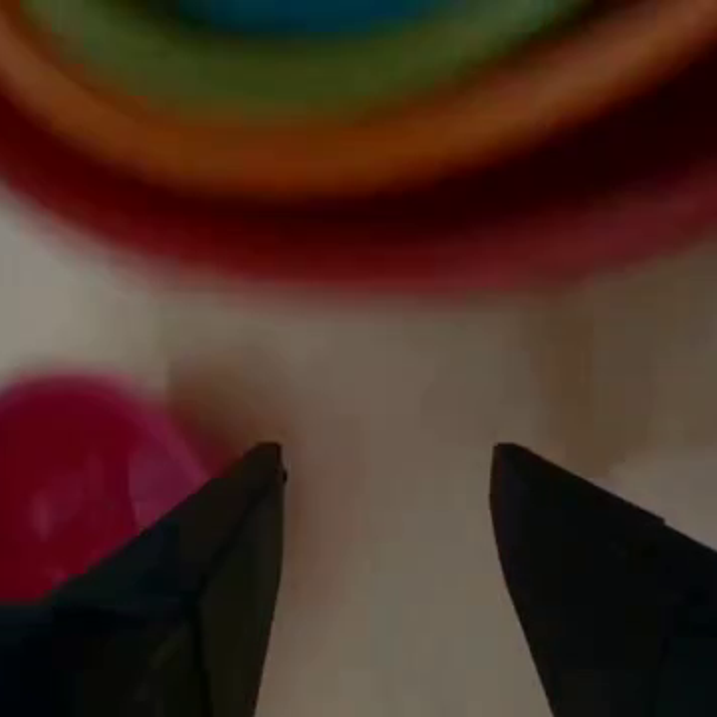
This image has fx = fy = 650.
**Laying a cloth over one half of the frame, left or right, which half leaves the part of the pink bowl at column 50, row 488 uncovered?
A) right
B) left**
A

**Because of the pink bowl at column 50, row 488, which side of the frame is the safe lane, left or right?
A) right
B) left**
A

